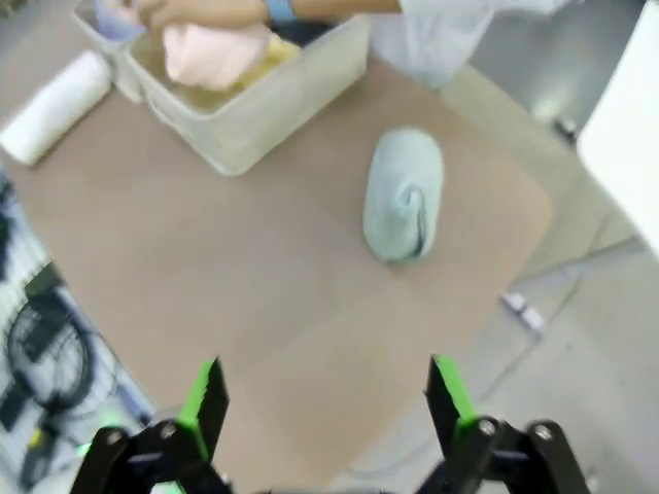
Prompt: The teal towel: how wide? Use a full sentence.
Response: The span of the teal towel from edge to edge is 9.5 cm.

